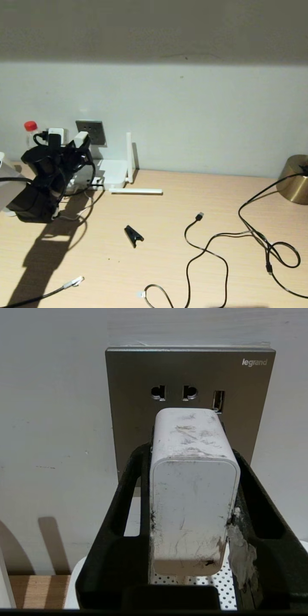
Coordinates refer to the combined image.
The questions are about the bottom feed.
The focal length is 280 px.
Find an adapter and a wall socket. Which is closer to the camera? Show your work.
Adapter: at (194, 492), depth ≈ 9.4 cm
Wall socket: at (187, 372), depth ≈ 15.2 cm
Depths: 9.4 < 15.2
Answer: adapter
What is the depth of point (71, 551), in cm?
23.3
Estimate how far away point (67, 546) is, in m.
0.229
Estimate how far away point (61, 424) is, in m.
0.172
